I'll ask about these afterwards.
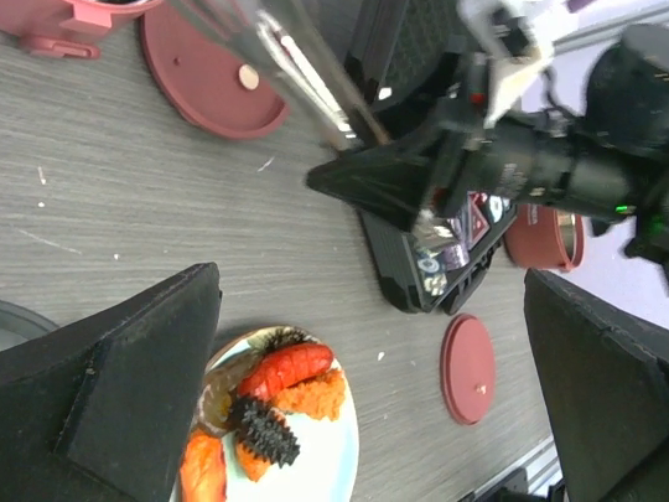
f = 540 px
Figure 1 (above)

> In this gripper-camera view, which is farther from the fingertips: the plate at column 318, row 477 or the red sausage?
The plate
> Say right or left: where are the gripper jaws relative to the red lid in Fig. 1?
Right
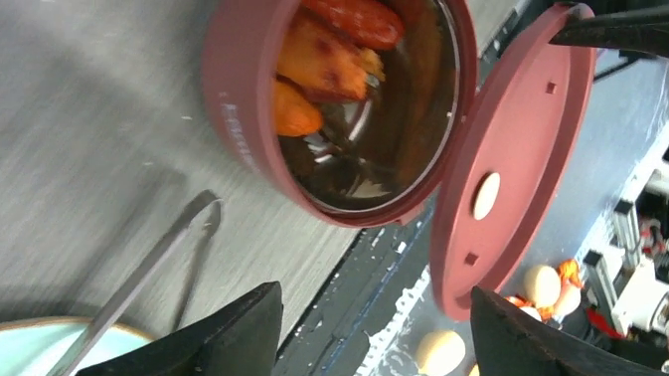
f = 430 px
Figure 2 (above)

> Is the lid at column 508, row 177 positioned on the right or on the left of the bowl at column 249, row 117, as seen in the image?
Right
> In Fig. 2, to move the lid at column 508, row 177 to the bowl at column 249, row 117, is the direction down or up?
Up
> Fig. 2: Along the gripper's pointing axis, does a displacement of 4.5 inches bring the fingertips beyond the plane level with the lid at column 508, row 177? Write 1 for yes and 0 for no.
1
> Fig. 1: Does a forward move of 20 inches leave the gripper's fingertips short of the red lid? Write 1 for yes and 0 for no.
0
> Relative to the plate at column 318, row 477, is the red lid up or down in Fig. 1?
Up
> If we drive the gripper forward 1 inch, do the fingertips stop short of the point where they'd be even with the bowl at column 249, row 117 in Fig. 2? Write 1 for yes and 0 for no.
1
